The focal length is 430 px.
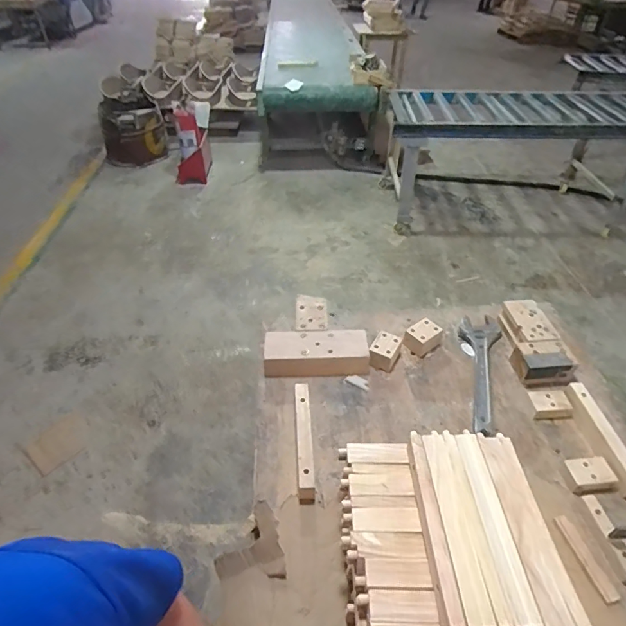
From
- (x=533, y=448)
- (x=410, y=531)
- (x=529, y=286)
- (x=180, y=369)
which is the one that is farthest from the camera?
(x=529, y=286)

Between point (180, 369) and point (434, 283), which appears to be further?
point (434, 283)

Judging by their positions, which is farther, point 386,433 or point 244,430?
point 244,430

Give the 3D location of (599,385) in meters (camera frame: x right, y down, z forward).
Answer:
(0.639, 0.162, 0.962)

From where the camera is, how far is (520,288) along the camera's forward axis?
2.348 metres

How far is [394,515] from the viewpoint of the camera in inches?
24.64

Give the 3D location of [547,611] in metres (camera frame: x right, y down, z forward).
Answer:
(0.272, 0.346, 0.501)

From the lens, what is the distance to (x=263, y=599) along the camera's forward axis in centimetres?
64.1

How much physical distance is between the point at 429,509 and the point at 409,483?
0.209 feet

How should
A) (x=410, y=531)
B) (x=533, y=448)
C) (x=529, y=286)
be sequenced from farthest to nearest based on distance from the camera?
(x=529, y=286) → (x=533, y=448) → (x=410, y=531)

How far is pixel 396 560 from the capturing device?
581 mm

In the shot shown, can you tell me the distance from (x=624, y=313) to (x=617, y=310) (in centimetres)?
3.8

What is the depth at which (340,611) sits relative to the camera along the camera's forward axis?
62.3 centimetres

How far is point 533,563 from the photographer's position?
1.769 ft

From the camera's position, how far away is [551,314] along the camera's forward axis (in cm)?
112.0

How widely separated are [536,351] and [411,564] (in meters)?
0.583

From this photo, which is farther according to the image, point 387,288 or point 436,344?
point 387,288

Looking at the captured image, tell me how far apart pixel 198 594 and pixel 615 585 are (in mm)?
1124

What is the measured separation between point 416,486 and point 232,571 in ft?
1.029

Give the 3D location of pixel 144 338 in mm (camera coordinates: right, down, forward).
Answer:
(-817, 123, 2092)

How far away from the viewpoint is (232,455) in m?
1.656

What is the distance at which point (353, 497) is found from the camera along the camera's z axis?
643 mm

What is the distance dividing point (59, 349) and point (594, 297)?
9.257 feet
